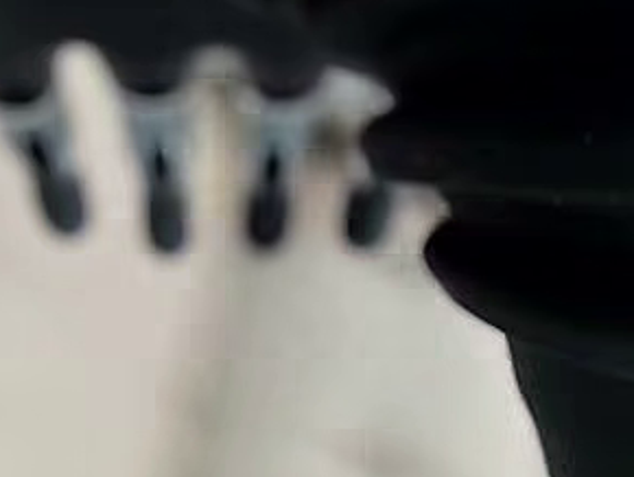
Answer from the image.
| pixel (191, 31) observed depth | 10.1 cm. |
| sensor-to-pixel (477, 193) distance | 9.0 cm. |
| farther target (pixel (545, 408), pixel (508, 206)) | Pixel (545, 408). |
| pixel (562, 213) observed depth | 8.7 cm. |
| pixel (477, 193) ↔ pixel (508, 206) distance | 0.5 cm. |
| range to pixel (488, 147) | 7.6 cm. |
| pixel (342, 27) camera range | 8.1 cm. |
